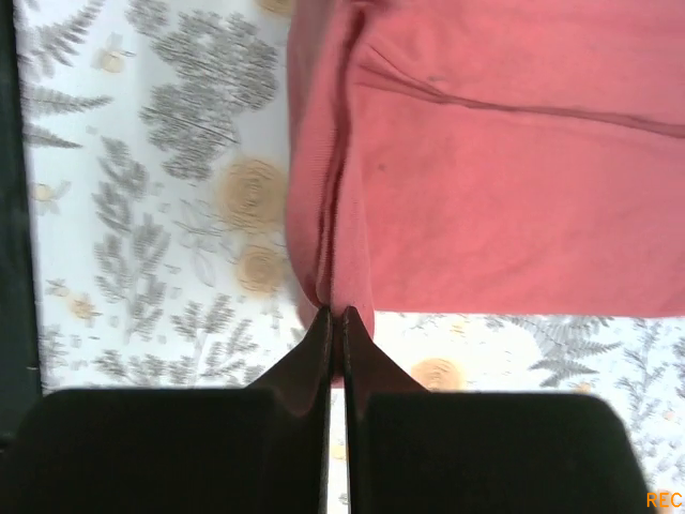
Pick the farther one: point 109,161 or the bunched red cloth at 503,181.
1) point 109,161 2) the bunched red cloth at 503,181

2) the bunched red cloth at 503,181

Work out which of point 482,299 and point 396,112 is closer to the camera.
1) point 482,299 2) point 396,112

2) point 396,112

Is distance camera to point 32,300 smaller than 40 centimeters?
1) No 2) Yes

2) Yes

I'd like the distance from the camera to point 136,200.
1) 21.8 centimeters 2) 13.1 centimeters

1) 21.8 centimeters

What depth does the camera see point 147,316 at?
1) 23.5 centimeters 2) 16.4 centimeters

1) 23.5 centimeters

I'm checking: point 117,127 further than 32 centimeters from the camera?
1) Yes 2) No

2) No

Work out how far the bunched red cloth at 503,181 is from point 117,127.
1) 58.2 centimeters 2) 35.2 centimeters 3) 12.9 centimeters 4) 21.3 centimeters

4) 21.3 centimeters

